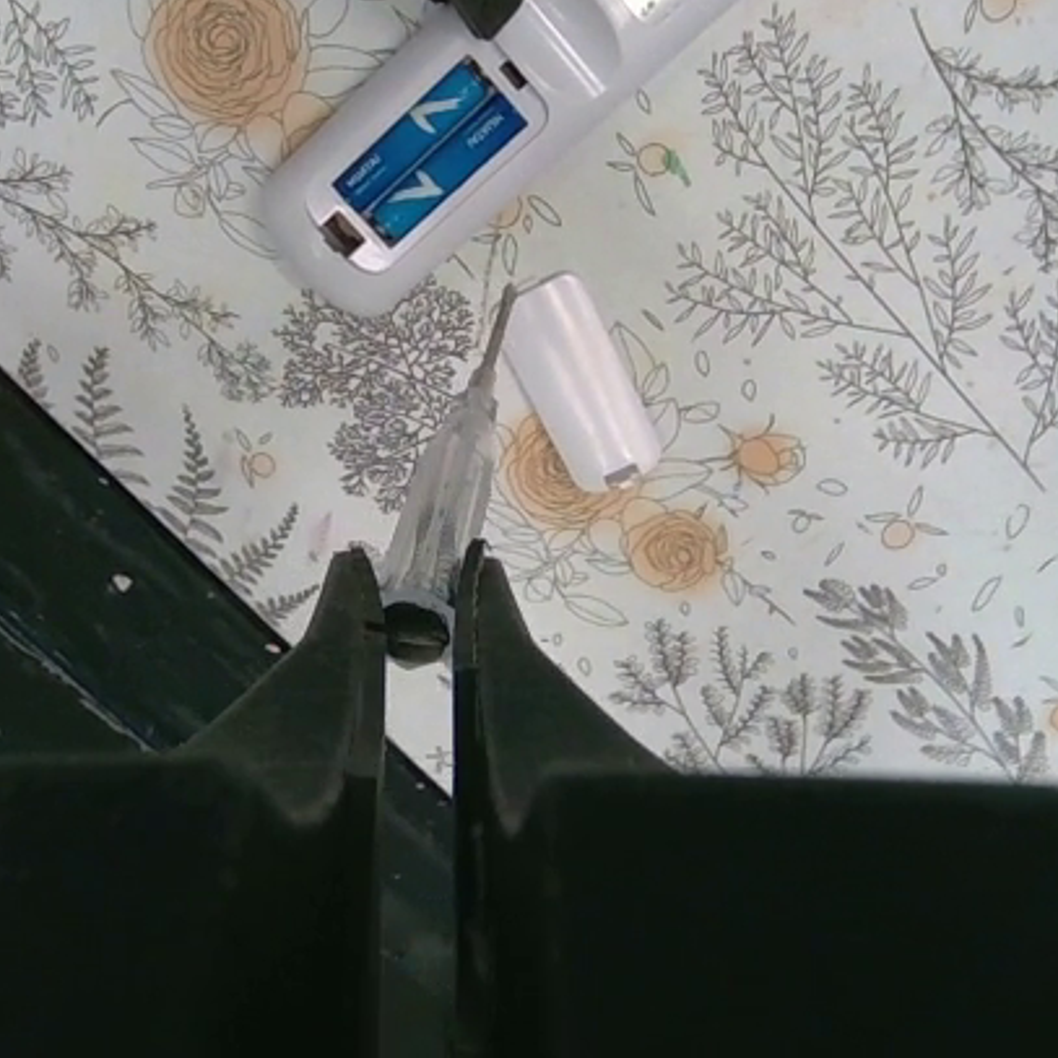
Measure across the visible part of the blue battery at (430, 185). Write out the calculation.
Actual span ≈ 4.4 cm
Opposite edges: (380, 233), (513, 108)
Span in pixels = √((513 − 380)² + (233 − 108)²) = 183 px
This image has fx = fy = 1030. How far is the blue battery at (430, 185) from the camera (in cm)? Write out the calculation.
Distance from the camera = focal length × actual span / span in pixels = 1030 × 4.4 / 183 = 24.8 cm
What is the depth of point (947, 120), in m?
0.25
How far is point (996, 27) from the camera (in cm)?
24.3
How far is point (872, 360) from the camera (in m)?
0.28
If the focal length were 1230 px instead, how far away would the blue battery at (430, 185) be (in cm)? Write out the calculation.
Distance from the camera = focal length × actual span / span in pixels = 1230 × 4.4 / 183 = 29.6 cm
